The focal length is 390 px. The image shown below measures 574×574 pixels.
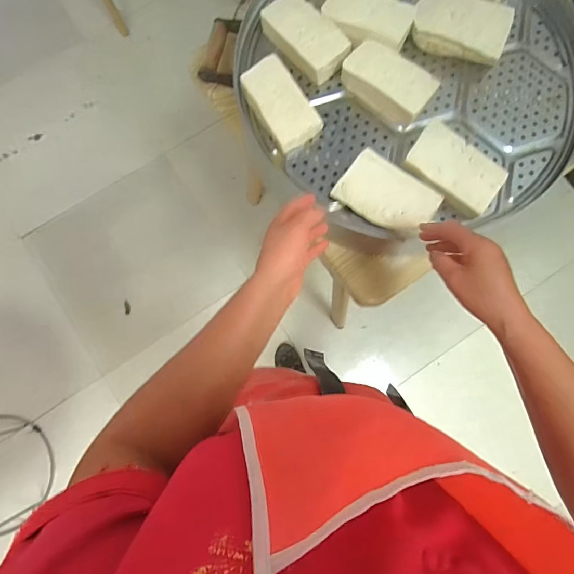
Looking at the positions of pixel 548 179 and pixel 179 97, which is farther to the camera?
pixel 179 97

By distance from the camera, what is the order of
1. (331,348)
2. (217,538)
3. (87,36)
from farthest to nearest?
(87,36)
(331,348)
(217,538)

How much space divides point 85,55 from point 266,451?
1.82 m

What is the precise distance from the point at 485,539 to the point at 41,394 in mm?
1489

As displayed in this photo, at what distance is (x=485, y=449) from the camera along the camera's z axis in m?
1.25

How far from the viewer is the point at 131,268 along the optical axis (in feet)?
4.74

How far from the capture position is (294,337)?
1345 mm

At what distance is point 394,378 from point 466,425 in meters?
0.28

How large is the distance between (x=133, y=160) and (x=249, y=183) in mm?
523

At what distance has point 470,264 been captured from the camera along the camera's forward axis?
403 mm

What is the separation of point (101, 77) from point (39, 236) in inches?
27.21

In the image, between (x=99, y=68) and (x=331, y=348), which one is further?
(x=99, y=68)

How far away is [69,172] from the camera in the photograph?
4.969 feet

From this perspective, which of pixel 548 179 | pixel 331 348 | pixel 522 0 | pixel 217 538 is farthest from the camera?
pixel 331 348

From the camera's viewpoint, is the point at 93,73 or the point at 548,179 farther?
the point at 93,73

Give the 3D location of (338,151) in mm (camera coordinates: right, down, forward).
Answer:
(80, -213, 605)

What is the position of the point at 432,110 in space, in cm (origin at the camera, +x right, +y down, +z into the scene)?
(23.2, -28.1, 61.5)

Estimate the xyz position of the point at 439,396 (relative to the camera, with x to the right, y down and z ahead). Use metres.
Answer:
(0.523, 0.378, 1.329)

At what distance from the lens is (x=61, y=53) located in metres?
1.52

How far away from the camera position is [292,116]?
586 millimetres

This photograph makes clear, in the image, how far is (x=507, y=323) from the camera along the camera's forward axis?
375mm

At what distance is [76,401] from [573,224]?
190.0cm

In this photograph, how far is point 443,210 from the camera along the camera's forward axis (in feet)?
1.96
